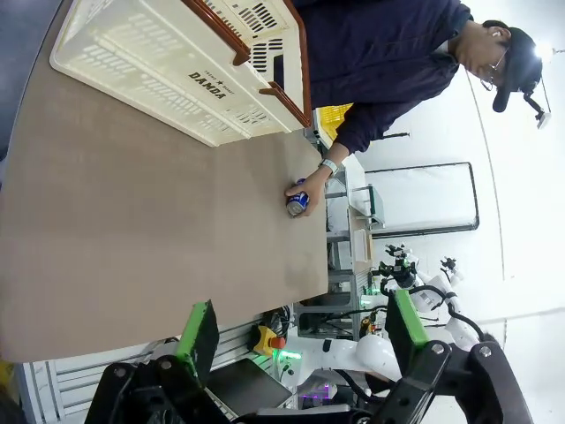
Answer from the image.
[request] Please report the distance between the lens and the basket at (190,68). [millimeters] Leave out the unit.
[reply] 348
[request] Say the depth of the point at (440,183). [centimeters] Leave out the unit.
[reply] 441.0
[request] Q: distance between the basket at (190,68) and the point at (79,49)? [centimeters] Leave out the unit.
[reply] 13.9
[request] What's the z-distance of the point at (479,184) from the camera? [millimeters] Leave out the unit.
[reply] 4139
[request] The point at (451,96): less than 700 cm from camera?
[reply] Yep
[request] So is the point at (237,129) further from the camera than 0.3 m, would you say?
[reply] Yep
